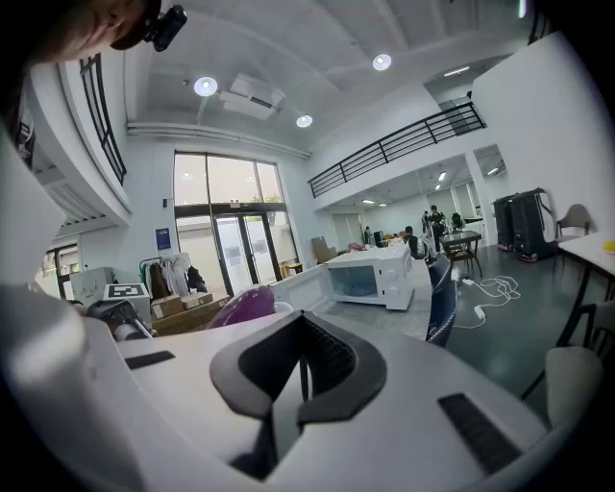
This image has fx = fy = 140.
how far away is the spot at pixel (338, 202) from the camera in this shot
(Unit: m) Roughly is fine. 5.1
Please tell me whether the spot at pixel (263, 125) or the spot at pixel (349, 204) is farther from the camera. spot at pixel (349, 204)
Depth to the spot at pixel (288, 150), please. (Unit: m) Roughly is fine. 4.8
distance from camera to the spot at pixel (367, 226) in m? Roughly is fine. 6.5
Which is nearer to the camera, would you say: the spot at pixel (425, 200) or the spot at pixel (368, 134)? spot at pixel (368, 134)
Based on this photo, what's the distance between the spot at pixel (288, 150) and the spot at pixel (263, 125) in m? Roughly is fine. 1.3
